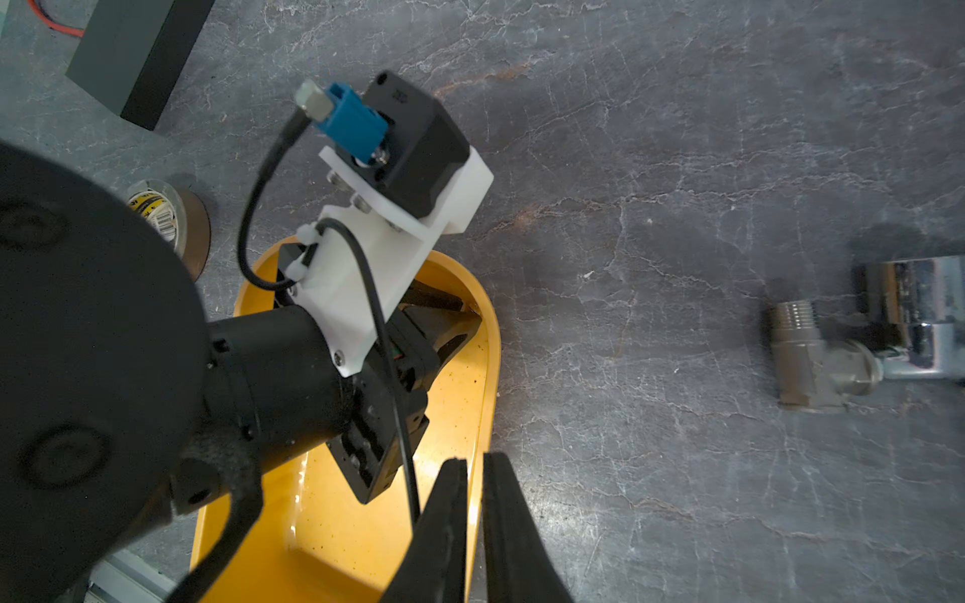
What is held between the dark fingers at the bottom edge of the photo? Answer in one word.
Nothing
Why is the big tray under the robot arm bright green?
The tray isn't green; it is yellow-orange.
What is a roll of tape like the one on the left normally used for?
It is normally used for sticking, sealing or binding things together.
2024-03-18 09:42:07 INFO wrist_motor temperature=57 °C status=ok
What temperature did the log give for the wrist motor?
57 °C
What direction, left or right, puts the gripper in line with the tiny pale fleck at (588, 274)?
right
